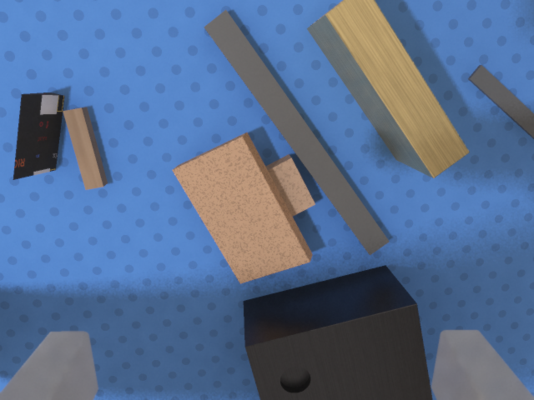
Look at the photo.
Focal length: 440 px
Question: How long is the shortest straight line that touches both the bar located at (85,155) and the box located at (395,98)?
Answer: 7in.

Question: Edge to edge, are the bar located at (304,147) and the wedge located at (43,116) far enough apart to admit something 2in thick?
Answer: Yep.

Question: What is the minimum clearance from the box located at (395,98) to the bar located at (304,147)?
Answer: 2in.

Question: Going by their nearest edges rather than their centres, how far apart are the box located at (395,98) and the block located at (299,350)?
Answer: 4in.

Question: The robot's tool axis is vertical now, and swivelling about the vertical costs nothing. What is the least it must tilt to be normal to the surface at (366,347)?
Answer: 0 degrees.

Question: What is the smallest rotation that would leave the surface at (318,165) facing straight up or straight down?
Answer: 0 degrees.

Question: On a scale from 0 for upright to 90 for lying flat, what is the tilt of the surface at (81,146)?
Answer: 90 degrees.

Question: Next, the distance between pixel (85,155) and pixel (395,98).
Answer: 9in.

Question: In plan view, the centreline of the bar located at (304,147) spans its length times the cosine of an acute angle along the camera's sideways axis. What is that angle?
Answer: 54 degrees.

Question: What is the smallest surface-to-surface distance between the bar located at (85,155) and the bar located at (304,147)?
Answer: 4in.

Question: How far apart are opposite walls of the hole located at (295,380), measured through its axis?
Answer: 1in.

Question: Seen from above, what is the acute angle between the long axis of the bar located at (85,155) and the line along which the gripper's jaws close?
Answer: 80 degrees.

